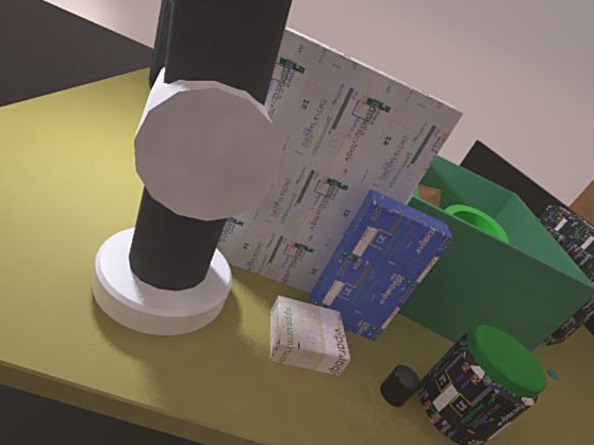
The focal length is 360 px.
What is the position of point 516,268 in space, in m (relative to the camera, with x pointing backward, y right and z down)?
(-0.477, 0.287, 0.061)

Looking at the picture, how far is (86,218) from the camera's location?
44.7 cm

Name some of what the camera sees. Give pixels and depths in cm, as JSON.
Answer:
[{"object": "jar", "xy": [480, 385], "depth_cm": 35.7}, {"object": "box", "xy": [331, 158], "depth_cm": 40.7}, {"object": "cylinder", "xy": [399, 385], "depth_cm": 38.6}]

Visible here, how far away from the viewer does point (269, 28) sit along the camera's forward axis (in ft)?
0.830

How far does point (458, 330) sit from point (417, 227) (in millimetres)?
235

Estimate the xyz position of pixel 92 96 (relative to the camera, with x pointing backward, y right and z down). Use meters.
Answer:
(-0.751, -0.426, -0.262)

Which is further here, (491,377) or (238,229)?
(238,229)

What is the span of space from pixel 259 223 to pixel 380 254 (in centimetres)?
15.2

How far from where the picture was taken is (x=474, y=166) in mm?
1493

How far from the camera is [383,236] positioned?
15.86 inches

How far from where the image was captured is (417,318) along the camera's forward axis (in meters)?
0.545

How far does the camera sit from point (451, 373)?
0.383m

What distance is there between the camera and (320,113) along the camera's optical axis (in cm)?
38.4

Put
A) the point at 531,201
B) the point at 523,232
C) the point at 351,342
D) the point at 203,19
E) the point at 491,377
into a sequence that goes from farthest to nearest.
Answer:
the point at 531,201 > the point at 523,232 > the point at 351,342 > the point at 491,377 > the point at 203,19

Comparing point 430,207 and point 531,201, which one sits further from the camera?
point 531,201

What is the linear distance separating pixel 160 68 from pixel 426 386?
945mm

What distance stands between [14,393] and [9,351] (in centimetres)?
91.6

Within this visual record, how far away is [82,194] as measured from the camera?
48.2 cm
